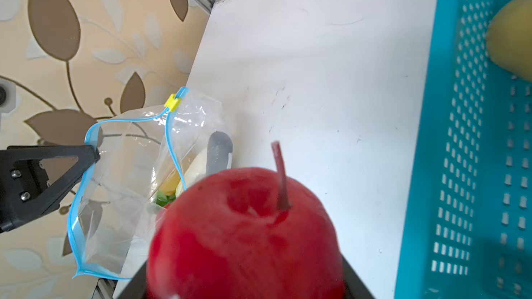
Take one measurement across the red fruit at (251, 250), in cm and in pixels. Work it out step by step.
Real size ≈ 5.4 cm
Endpoints: (149, 250), (338, 250)
Size in pixels = 338 - 149 = 189 px
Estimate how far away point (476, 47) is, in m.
0.210
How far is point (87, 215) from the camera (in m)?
0.237
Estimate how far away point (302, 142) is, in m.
0.346
